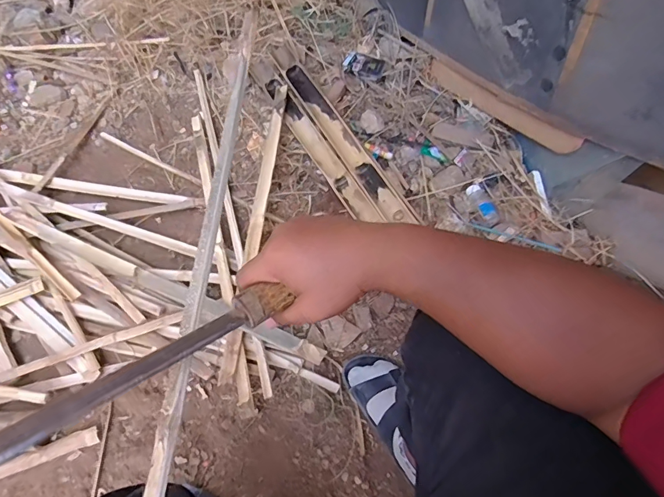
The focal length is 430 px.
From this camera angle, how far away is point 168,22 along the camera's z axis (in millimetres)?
1255

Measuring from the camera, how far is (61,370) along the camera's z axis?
82.4 centimetres

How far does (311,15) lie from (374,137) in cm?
49.4

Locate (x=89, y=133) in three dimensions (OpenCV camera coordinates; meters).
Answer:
(-0.648, -0.308, 1.144)

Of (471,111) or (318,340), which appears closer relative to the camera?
(318,340)

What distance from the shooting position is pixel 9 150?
1118mm

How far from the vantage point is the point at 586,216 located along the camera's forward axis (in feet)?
2.965

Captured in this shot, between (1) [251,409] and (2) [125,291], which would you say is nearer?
(1) [251,409]

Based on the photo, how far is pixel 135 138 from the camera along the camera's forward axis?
1142mm

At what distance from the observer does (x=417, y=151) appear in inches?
40.71

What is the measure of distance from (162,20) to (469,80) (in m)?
0.899

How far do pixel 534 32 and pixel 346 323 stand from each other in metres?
0.673

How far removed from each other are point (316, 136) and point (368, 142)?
0.132 m

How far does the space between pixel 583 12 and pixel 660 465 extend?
2.421ft

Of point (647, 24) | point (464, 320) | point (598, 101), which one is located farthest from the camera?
point (598, 101)

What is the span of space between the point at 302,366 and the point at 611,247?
0.670 metres

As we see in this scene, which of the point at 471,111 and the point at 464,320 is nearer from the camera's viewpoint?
the point at 464,320

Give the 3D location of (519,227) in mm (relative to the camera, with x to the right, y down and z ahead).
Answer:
(399, -44, 912)

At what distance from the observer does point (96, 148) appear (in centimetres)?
112.9

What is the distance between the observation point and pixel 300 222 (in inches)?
14.03

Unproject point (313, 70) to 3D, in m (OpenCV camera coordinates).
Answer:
(-0.052, -0.488, 1.173)

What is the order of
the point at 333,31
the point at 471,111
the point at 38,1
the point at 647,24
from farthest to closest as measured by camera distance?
the point at 38,1 → the point at 333,31 → the point at 471,111 → the point at 647,24

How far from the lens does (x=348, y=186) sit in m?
0.993
